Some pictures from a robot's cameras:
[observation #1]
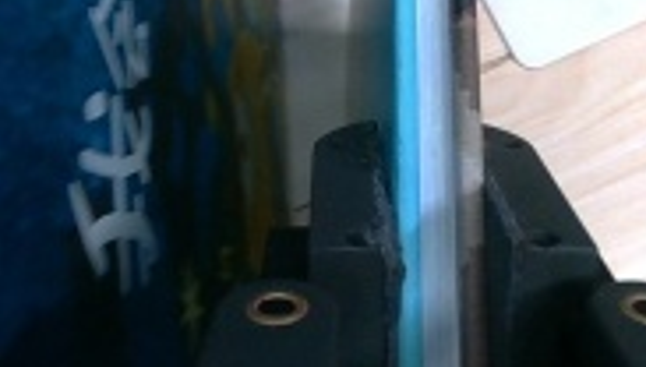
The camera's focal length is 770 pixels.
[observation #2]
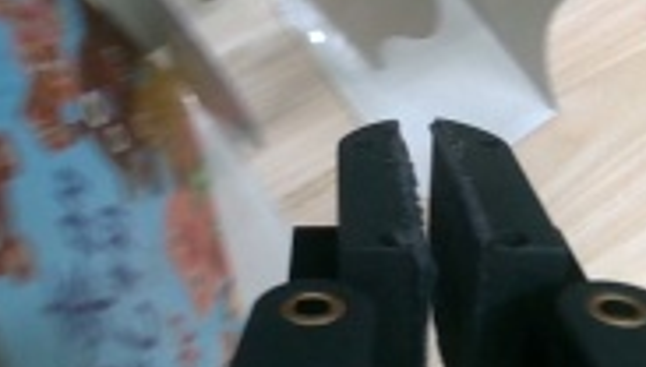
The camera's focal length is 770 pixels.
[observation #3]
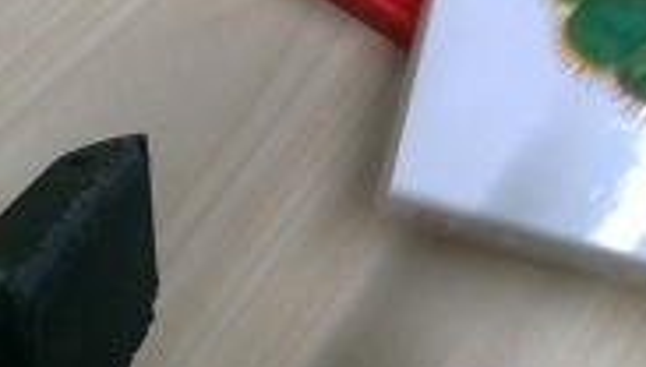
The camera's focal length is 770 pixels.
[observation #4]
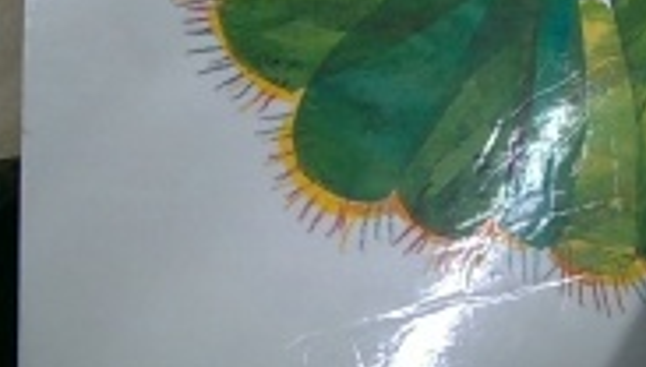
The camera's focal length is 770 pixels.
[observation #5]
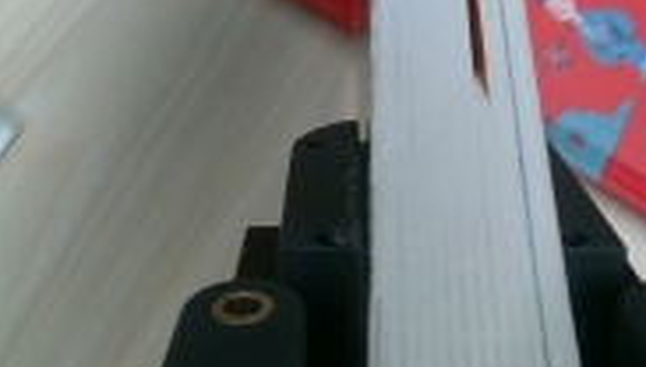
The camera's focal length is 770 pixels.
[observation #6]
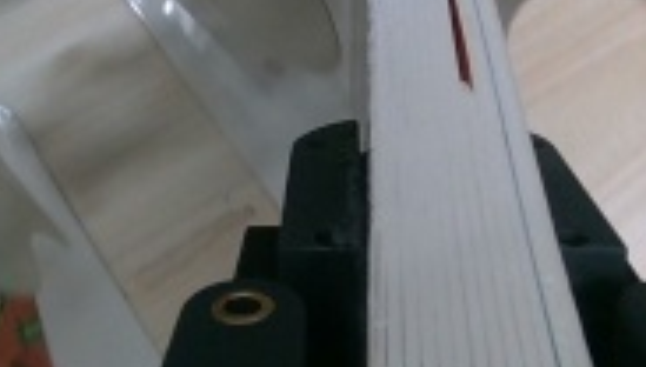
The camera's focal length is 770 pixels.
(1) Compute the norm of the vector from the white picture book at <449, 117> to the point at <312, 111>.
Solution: 19.2 centimeters.
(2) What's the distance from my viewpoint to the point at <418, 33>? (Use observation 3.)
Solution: 16.2 centimeters.
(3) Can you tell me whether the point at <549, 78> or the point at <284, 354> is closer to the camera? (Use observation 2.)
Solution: The point at <284, 354>.
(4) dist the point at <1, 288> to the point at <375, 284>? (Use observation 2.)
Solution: 12.2 centimeters.
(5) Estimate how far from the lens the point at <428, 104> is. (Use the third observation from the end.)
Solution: 9.1 centimeters.
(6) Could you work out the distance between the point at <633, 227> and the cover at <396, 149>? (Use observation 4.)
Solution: 3.4 centimeters.
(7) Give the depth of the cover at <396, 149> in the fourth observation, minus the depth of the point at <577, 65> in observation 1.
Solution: -28.5 centimeters.
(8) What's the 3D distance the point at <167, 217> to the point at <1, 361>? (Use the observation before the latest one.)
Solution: 6.5 centimeters.
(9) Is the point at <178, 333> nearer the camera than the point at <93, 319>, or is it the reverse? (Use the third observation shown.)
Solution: The point at <93, 319>.
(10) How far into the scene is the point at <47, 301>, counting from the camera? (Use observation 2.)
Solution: 19.2 centimeters.
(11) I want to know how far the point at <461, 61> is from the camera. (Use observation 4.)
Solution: 9.4 centimeters.
